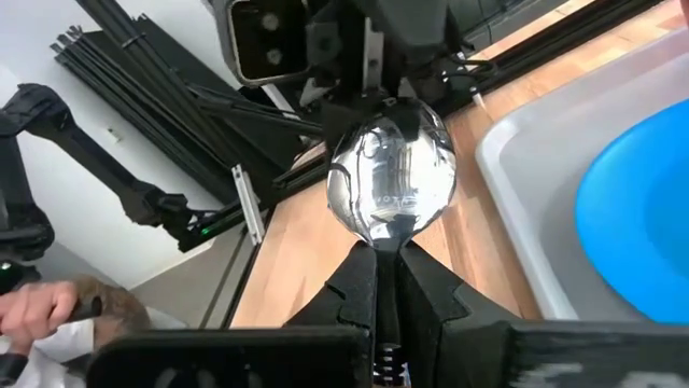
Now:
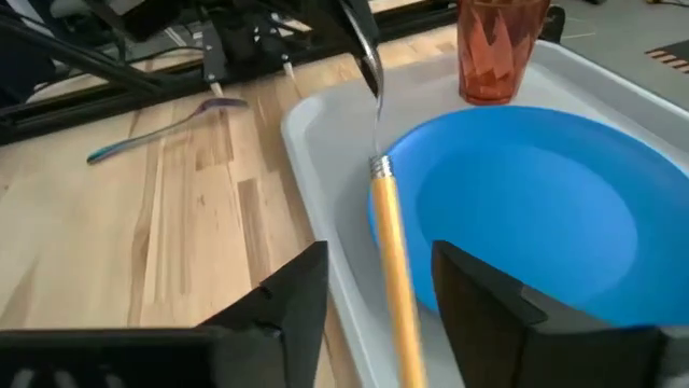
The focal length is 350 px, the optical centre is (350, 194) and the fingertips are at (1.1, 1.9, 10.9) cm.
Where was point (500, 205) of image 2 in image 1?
out of view
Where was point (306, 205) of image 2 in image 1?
[504, 221]
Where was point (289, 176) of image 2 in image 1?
[487, 197]
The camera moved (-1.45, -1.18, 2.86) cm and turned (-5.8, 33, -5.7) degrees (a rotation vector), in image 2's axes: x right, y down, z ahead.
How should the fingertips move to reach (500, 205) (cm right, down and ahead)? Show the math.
Match in image 1: out of view, so can't triangulate
Depth ≈ 29.4 cm
Right of the camera = (x − centre x) × depth / focal length = (500 − 350) × 29.4 / 350 = 12.6 cm
Down from the camera = (y − centre y) × depth / focal length = (205 − 194) × 29.4 / 350 = 0.9 cm
From the fingertips = (right, down, depth) − fingertips = (12.6, 0.9, 29.4) − (1.1, 1.9, 10.9) = (11.5, -1.0, 18.5) cm
Between the fingers? no
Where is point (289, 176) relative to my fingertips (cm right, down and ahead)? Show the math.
Match in image 1: (487, 197)
Lens distortion: small, but the parallax is too slight for a reliable depth
Depth ≈ 35.5 cm
Right of the camera = (x − centre x) × depth / focal length = (289 − 350) × 35.5 / 350 = -6.2 cm
Down from the camera = (y − centre y) × depth / focal length = (176 − 194) × 35.5 / 350 = -1.8 cm
From the fingertips = (right, down, depth) − fingertips = (-6.2, -1.8, 35.5) − (1.1, 1.9, 10.9) = (-7.3, -3.7, 24.6) cm
Between the fingers? no
